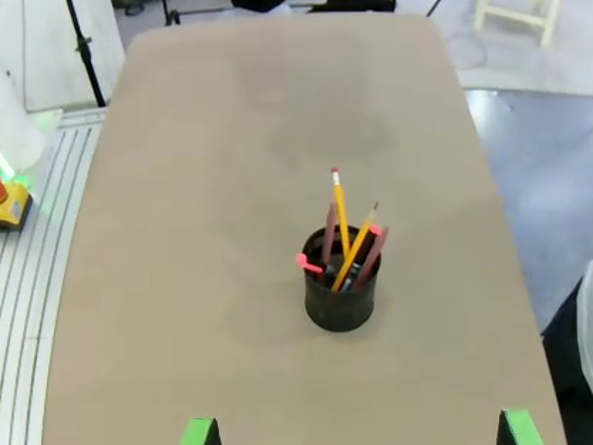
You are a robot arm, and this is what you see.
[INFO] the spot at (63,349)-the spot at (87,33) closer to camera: spot at (63,349)
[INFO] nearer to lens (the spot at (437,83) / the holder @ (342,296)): holder @ (342,296)
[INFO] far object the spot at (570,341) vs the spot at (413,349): spot at (570,341)
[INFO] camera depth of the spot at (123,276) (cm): 64.5
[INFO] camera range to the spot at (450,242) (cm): 65.2
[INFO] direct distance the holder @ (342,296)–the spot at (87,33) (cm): 186.5
